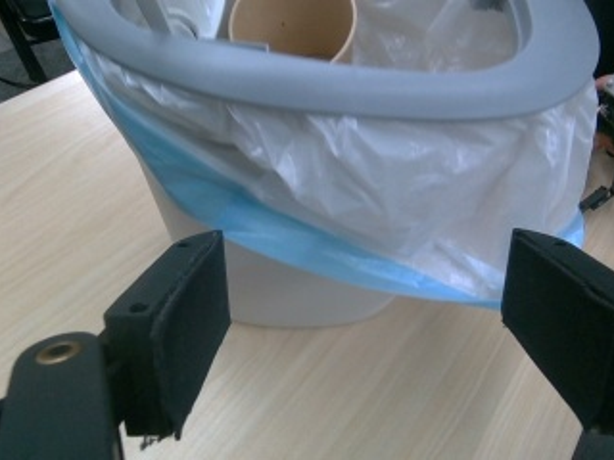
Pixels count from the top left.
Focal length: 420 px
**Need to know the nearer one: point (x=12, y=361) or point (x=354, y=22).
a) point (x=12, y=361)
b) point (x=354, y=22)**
b

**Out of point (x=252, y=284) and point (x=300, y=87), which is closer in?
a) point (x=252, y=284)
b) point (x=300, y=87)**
b

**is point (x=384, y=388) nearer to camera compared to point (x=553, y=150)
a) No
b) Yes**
a

